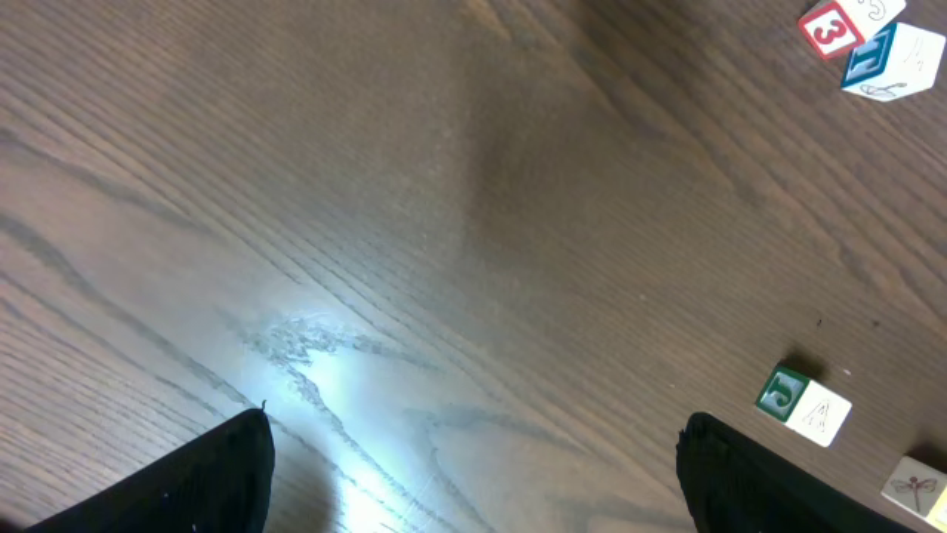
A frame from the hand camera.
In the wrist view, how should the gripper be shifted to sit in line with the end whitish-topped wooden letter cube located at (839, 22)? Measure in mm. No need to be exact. It needs 200 millimeters to the right and 78 millimeters up.
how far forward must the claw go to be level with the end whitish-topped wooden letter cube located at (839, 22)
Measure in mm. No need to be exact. Close to 225 millimeters.
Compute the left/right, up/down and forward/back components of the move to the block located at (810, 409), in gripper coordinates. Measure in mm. Measured from the fingertips in the gripper's frame, the block located at (810, 409) lies 189 millimeters to the right, 119 millimeters down and 136 millimeters forward.
